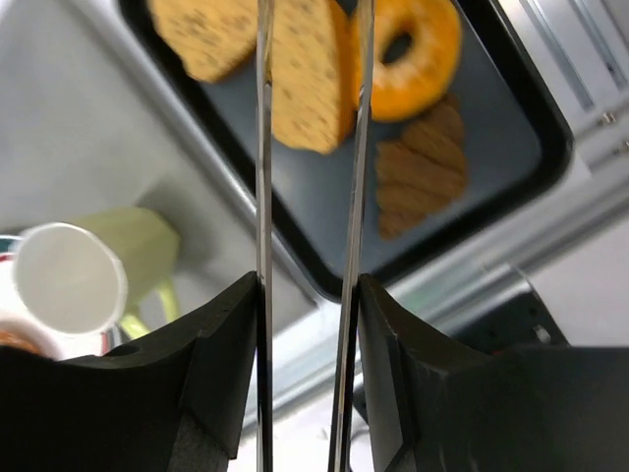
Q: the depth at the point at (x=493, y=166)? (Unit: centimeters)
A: 32.6 cm
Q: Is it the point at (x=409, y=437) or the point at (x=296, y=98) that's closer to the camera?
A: The point at (x=409, y=437)
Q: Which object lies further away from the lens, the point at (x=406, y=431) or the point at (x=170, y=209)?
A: The point at (x=170, y=209)
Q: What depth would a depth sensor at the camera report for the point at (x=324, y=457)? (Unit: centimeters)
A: 40.1 cm
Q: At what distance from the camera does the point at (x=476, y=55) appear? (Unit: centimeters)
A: 30.7 cm
